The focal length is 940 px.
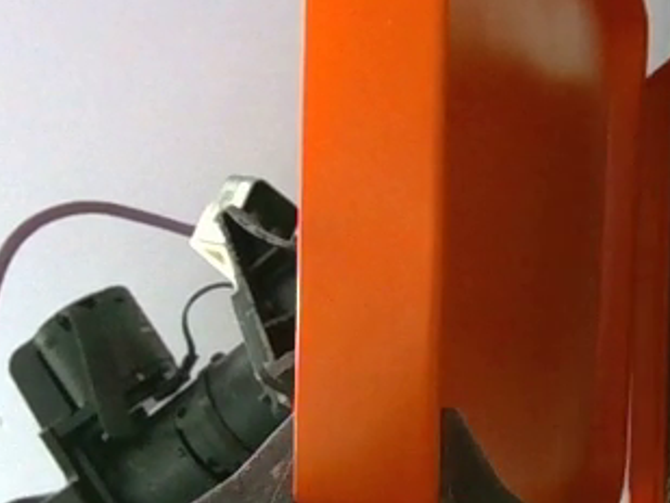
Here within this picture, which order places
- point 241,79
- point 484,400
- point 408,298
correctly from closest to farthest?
point 408,298 → point 484,400 → point 241,79

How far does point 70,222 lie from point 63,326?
209 millimetres

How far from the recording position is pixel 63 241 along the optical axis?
67.1 cm

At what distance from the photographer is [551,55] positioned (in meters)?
0.218

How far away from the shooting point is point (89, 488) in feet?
1.494

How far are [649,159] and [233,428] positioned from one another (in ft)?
0.749

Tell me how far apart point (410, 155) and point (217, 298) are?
57.4 cm

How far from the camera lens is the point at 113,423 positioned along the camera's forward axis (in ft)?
1.528

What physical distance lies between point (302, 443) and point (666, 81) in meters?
0.323

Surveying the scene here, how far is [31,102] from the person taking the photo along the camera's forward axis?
664mm

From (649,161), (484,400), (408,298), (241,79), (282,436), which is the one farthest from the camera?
(241,79)

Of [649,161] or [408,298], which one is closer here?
[408,298]

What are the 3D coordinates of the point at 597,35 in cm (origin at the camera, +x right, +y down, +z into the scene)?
(8.2, -6.7, 28.9)

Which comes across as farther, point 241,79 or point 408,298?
point 241,79

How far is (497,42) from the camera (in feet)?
0.540

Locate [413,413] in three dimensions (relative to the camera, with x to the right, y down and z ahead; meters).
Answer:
(0.008, 0.017, 0.097)

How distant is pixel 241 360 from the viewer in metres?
0.456

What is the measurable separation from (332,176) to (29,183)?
1.994ft

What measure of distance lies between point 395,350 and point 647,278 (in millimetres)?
316

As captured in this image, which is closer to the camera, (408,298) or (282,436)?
(408,298)

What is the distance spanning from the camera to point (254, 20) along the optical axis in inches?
25.48

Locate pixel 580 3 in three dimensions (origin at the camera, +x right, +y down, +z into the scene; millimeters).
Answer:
(67, -68, 256)

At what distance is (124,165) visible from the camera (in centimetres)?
66.3
